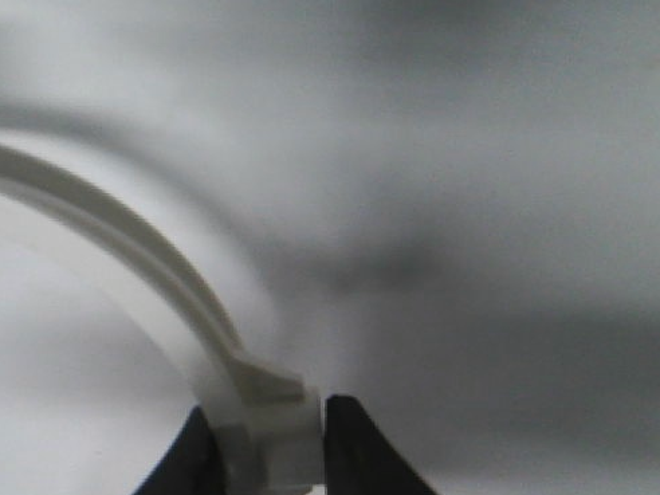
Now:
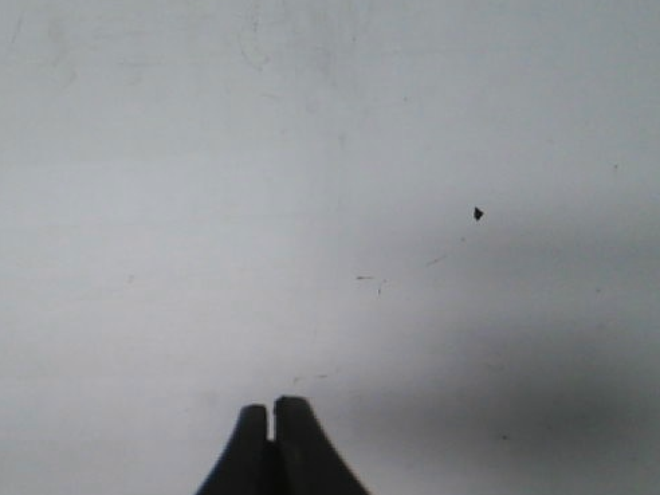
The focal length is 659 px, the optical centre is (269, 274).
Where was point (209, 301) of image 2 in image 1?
out of view
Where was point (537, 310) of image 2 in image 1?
out of view
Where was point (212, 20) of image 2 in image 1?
out of view
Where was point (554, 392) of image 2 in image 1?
out of view
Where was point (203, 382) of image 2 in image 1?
out of view
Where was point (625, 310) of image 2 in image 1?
out of view
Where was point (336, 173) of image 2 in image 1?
out of view
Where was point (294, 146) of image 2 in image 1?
out of view
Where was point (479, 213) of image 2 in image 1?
out of view
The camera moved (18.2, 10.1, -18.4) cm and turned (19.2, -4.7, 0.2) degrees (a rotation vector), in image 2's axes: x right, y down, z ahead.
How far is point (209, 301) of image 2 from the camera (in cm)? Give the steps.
Same point in image 1: out of view, so can't triangulate
Estimated depth ~ 31.0 cm
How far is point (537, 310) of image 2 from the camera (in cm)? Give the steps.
Same point in image 1: out of view, so can't triangulate
Estimated depth ~ 29.6 cm
